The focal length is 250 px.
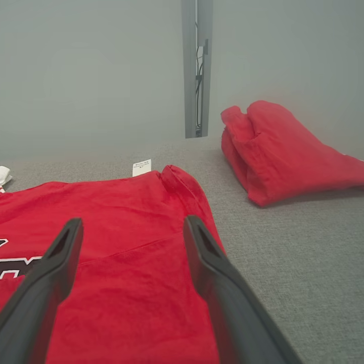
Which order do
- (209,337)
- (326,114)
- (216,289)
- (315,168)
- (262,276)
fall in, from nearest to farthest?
(216,289) < (209,337) < (262,276) < (315,168) < (326,114)

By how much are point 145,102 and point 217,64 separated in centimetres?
21.3

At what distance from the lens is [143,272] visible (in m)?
0.20

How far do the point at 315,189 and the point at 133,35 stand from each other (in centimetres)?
58.0

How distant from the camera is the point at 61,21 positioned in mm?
601

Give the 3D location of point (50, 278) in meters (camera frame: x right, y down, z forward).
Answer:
(-0.040, 0.030, 0.068)

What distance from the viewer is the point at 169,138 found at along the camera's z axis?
0.78 meters

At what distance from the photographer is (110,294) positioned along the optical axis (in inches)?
7.38

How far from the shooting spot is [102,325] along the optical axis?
170 mm

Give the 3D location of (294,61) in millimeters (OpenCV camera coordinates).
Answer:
(282, -309, 735)

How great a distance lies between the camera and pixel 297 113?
807 mm

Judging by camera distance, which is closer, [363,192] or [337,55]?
[363,192]

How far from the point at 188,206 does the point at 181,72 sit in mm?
536

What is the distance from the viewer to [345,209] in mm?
293

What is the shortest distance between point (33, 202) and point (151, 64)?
1.752ft

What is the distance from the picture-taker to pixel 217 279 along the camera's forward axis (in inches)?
3.13

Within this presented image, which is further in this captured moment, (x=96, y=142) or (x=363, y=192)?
(x=96, y=142)
